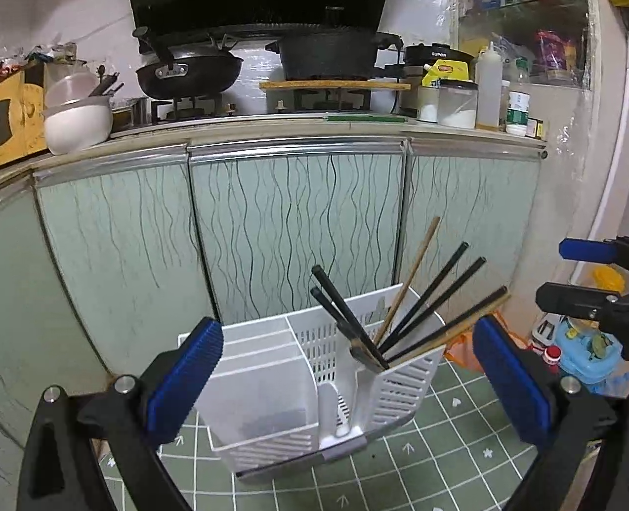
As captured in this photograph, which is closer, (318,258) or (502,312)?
(318,258)

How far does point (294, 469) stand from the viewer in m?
0.290

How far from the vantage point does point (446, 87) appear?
617 mm

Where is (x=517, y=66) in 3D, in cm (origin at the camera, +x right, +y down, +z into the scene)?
(54.6, -51.8, 57.5)

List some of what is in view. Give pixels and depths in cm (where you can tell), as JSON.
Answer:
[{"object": "wok", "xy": [188, 72], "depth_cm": 61.1}, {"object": "white slotted utensil holder", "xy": [296, 383], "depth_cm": 23.7}, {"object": "green checked mat", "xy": [356, 502]}]

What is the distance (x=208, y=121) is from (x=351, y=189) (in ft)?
1.150

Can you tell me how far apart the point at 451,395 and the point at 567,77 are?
2.788ft

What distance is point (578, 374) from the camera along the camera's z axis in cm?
55.9

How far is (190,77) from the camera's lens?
628mm

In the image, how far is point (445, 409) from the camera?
1.193ft

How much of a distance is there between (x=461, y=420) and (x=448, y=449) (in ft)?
0.174

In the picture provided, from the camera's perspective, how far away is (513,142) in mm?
606

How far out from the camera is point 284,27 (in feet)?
2.805

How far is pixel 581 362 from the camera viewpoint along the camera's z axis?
567mm

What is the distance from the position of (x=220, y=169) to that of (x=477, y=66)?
71.8cm

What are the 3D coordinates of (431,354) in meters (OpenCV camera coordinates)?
(0.108, 0.095, 0.262)

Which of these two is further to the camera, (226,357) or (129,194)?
(129,194)
